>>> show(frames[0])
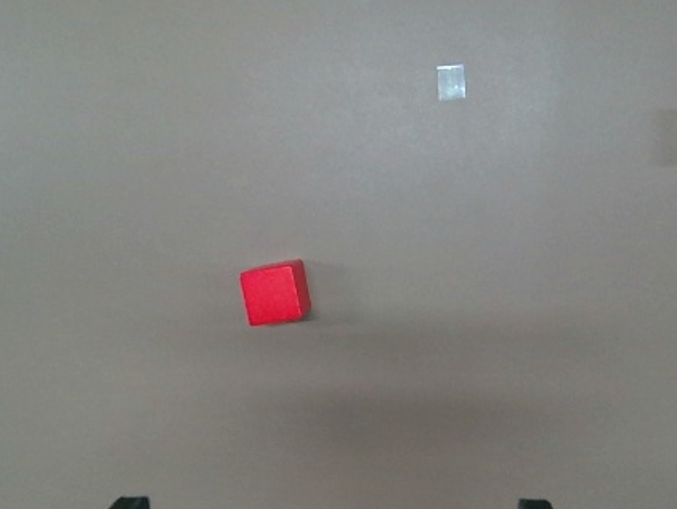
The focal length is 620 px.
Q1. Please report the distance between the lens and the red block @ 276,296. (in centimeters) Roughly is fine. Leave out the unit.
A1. 56

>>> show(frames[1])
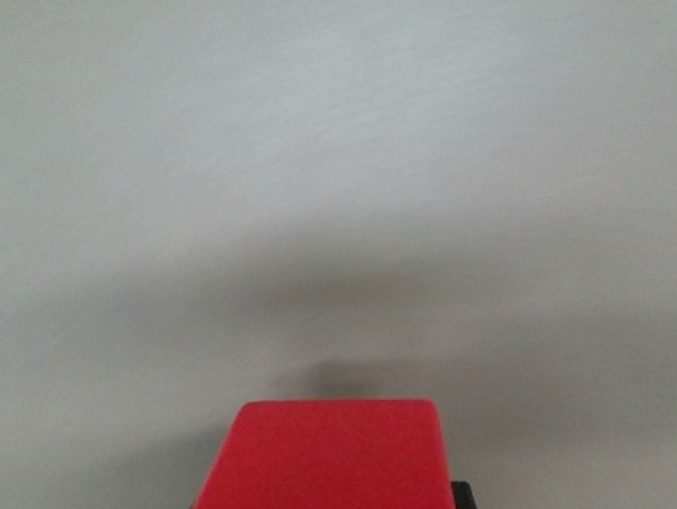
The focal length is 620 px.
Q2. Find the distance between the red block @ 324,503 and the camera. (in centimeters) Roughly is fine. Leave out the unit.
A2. 11

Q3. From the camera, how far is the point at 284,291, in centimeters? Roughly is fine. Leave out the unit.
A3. 22

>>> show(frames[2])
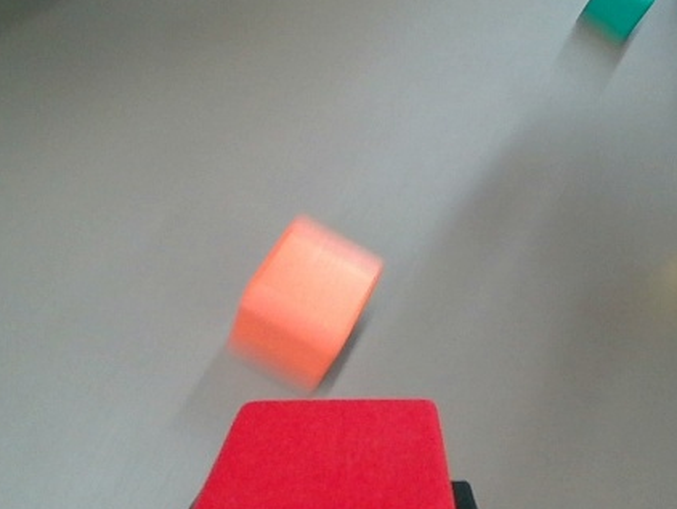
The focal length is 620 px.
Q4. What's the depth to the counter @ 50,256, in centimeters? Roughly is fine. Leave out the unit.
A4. 31

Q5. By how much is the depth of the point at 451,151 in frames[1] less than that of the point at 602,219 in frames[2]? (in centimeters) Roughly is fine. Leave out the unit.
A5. 24

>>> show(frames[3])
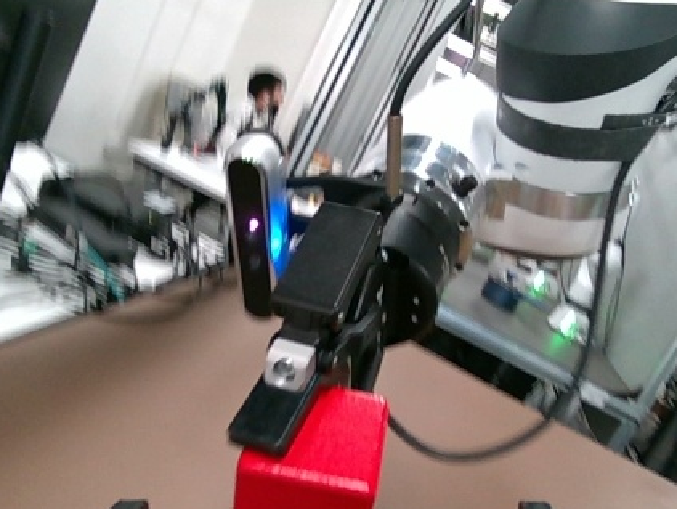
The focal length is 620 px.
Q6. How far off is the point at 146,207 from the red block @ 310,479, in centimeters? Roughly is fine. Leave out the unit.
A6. 105

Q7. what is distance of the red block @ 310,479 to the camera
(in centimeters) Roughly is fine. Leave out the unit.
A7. 26

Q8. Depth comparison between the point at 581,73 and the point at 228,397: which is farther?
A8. point at 228,397

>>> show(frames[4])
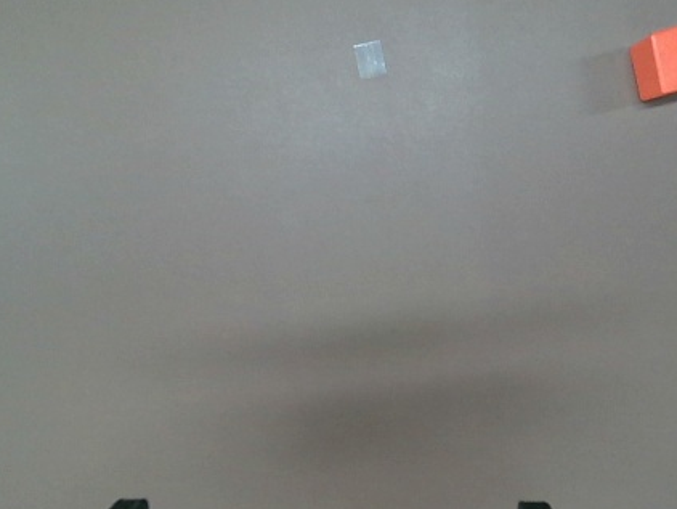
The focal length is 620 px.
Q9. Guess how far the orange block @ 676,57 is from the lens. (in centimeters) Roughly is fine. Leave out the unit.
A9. 50

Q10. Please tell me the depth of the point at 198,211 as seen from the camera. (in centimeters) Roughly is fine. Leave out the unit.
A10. 59

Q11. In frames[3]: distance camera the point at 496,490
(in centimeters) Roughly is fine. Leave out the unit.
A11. 90

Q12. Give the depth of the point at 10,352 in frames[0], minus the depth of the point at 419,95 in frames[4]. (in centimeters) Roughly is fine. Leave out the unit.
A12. 9

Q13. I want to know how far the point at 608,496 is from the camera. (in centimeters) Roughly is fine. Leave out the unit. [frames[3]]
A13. 107

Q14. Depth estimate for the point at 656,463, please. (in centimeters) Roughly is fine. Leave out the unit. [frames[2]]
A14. 34

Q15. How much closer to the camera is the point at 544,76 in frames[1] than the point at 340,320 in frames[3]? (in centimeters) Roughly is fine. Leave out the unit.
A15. 10

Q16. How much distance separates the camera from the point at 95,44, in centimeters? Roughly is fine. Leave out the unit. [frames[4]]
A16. 58

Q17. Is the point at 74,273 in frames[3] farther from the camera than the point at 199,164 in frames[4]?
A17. yes

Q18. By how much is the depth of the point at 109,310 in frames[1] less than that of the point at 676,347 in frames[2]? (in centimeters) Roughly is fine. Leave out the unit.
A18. 18

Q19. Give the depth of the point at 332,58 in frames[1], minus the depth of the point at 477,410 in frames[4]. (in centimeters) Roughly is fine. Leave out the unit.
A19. -38

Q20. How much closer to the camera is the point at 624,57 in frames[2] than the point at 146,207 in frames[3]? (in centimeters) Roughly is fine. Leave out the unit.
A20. 65

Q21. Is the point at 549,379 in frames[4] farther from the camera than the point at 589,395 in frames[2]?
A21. yes

